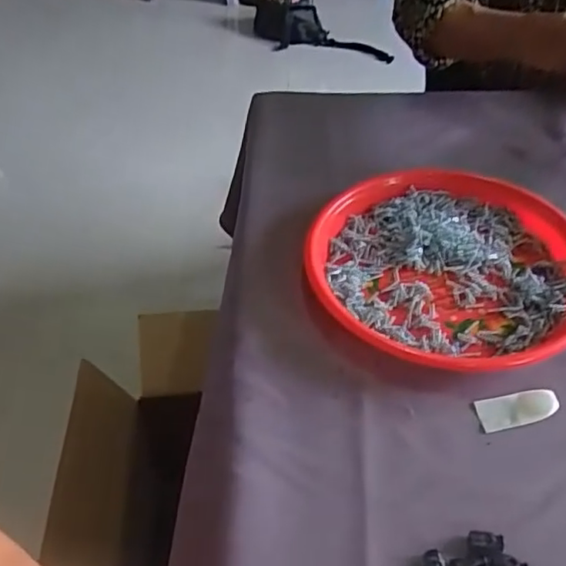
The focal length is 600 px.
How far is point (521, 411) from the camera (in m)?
0.422
